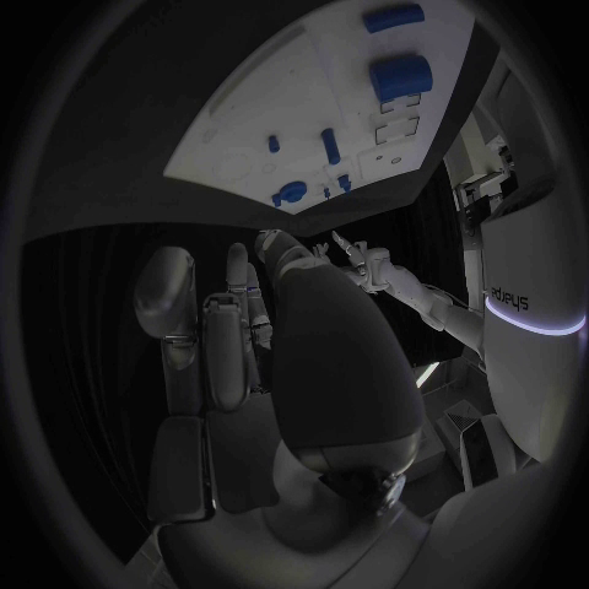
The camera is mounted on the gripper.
Q1. Would you say pixel x=362, y=206 sits under 130 cm away from the camera?
A1. Yes

Q2. what's the real distance pixel x=339, y=222 to pixel x=400, y=306
Use cm. A rough figure will do.
A2. 89

Q3. distance camera pixel x=410, y=356
Use cm. A rough figure will do.
A3. 124

Q4. From where this photo was taken, how far away is pixel x=263, y=206, in cm? A rough figure will do.
A4. 39

Q5. Does the camera see pixel x=290, y=172 from a shorter distance than pixel x=339, y=222?
A5. Yes

Q6. How far back from the lens is pixel x=351, y=130, in cm? A rough figure will do.
A6. 18

Q7. In the actual world, pixel x=263, y=206 is how far from pixel x=362, y=206, in cm? A rough figure will do.
A7. 39

